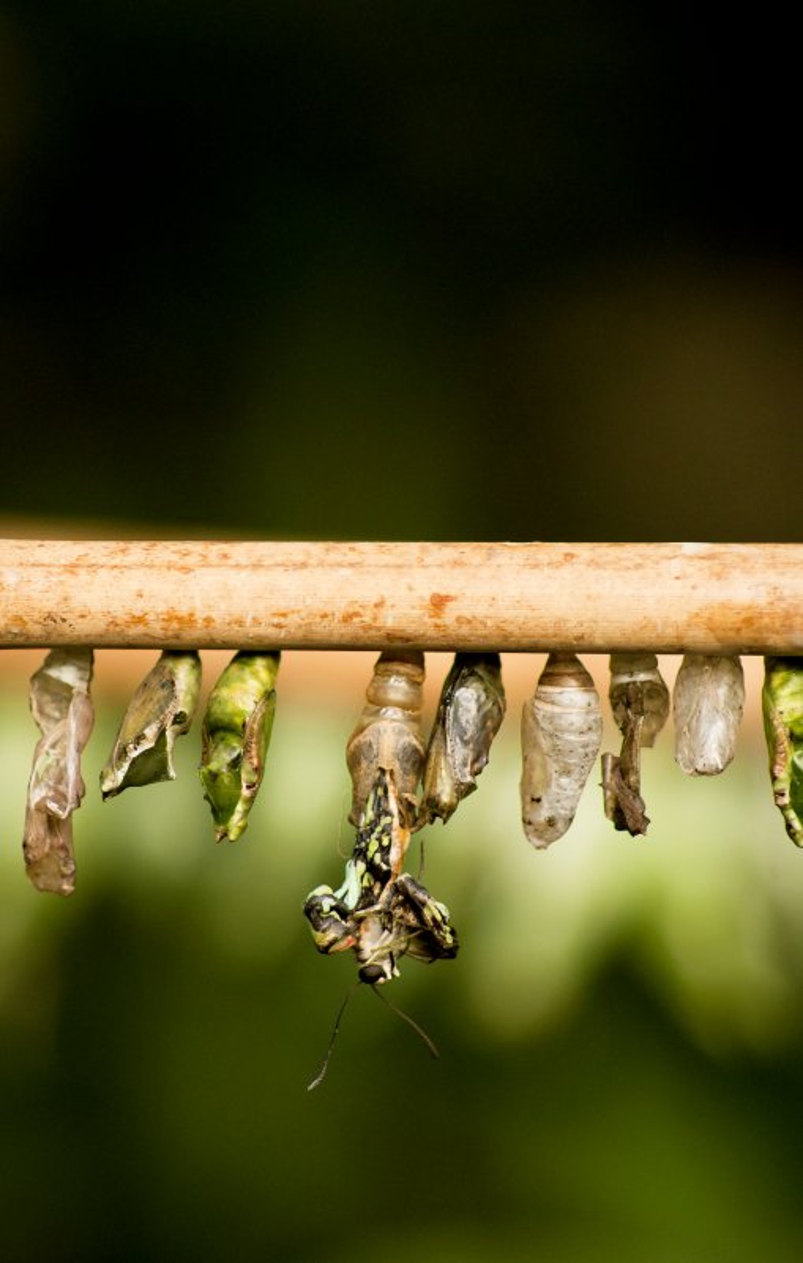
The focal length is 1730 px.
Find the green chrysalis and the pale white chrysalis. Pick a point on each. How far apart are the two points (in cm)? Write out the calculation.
Green chrysalis: pixel (237, 738), depth ≈ 26.5 cm
Pale white chrysalis: pixel (557, 746), depth ≈ 26.5 cm
Offset in the image plane ≈ 4.9 cm
Depth offset = 26.5 - 26.5 = 0.0 cm
Straight-line distance = √(offset in the image plane² + depth offset²) = √(4.9² + 0.0²) = 4.9 cm
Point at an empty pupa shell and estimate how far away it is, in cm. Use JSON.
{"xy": [57, 767], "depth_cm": 27.1}
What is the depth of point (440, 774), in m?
0.26
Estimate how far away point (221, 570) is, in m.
0.25
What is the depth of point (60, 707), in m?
0.28
